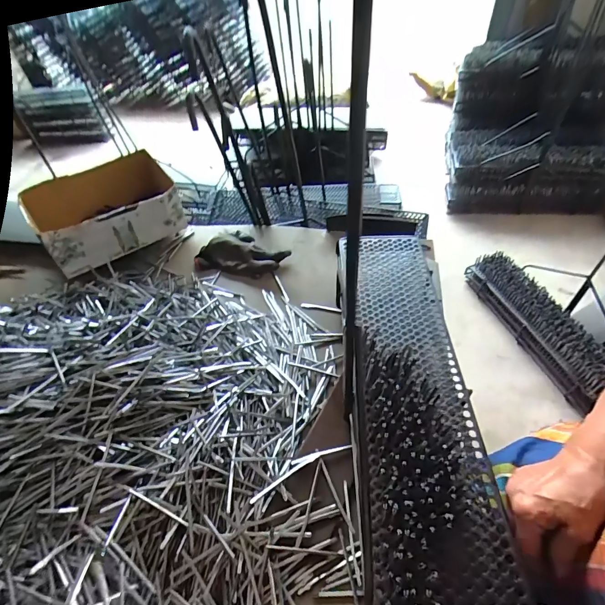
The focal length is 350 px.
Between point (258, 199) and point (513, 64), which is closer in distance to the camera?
point (258, 199)

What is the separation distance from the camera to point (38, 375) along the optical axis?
0.502 metres

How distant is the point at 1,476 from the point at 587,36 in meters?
2.304

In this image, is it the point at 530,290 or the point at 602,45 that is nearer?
the point at 530,290

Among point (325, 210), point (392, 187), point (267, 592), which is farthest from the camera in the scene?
point (392, 187)

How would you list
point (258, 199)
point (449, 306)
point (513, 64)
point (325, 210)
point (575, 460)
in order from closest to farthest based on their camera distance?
point (575, 460), point (258, 199), point (325, 210), point (449, 306), point (513, 64)

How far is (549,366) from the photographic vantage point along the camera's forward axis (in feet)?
3.430

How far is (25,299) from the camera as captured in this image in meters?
0.664

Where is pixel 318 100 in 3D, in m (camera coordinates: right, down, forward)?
(0.062, -0.770, 1.351)

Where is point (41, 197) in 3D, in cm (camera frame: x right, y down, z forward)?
(-54.6, -22.1, 74.0)

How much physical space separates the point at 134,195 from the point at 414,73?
2.277 meters

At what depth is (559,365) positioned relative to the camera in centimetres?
102.3

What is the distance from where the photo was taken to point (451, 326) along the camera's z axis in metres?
1.218

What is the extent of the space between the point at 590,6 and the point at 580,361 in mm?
1382

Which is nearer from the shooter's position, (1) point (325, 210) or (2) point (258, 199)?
(2) point (258, 199)

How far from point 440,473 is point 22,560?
49.2 cm

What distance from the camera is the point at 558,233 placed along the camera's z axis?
147.9 centimetres

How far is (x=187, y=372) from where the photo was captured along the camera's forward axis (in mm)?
541

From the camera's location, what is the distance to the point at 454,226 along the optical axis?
158.9 cm

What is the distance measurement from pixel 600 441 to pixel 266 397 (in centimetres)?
39.3

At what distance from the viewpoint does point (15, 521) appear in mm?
436

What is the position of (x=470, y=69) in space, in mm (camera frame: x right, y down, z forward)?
(784, -1087, 1647)

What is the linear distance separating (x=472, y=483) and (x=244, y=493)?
0.267m
